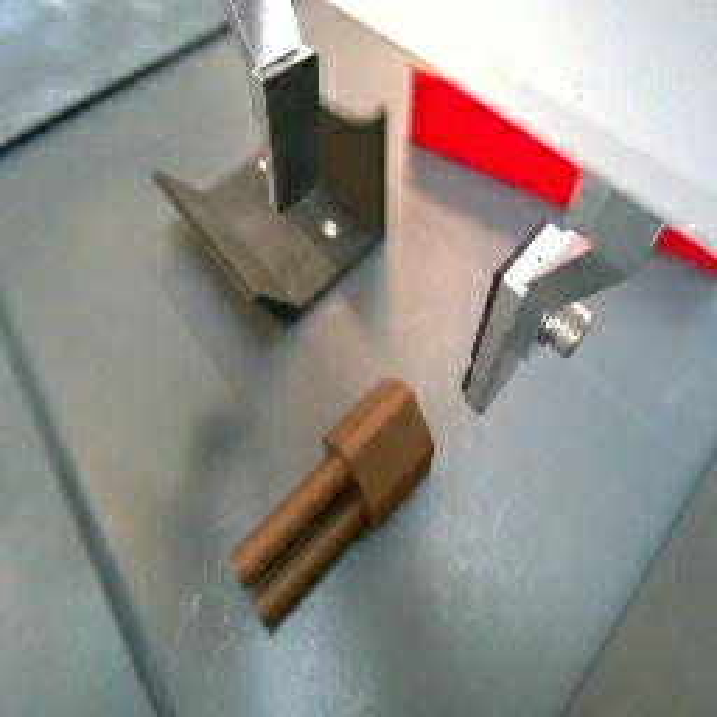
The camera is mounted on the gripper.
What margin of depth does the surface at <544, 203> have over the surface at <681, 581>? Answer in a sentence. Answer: The surface at <544, 203> is more remote from the camera than the surface at <681, 581> by 132 mm.
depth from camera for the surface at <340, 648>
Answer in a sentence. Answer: The surface at <340, 648> lies at roughly 196 mm from the camera.
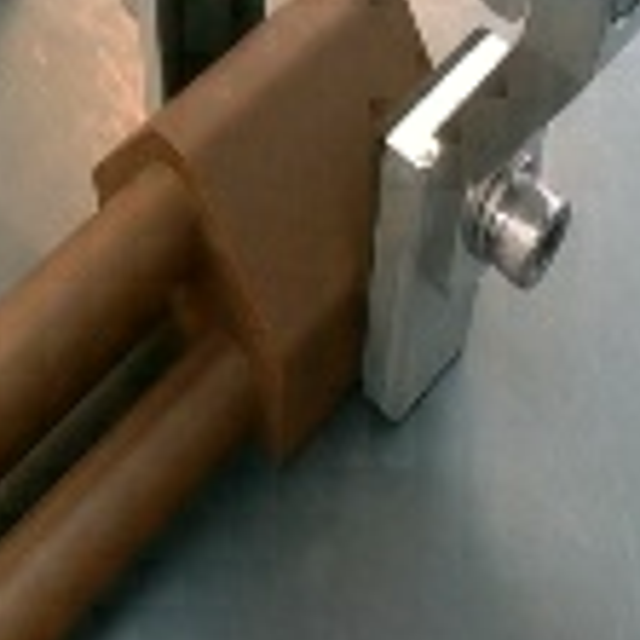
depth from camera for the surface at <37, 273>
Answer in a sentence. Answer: The surface at <37, 273> lies at roughly 115 mm from the camera.
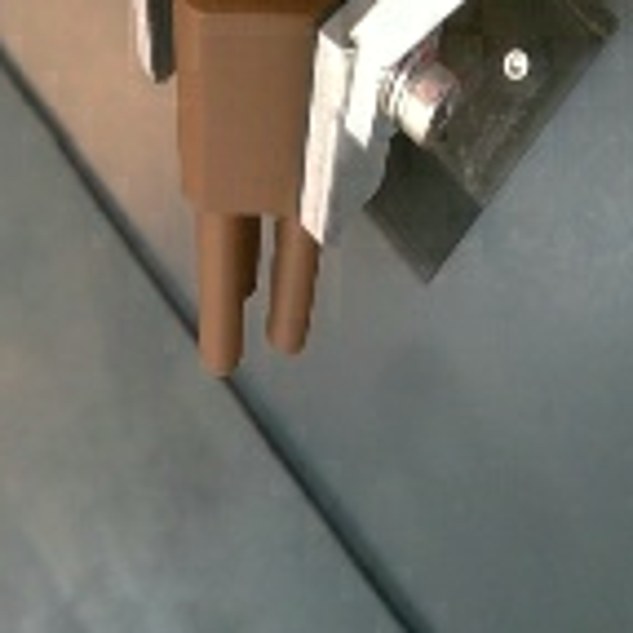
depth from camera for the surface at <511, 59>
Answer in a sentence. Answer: The surface at <511, 59> lies at roughly 305 mm from the camera.
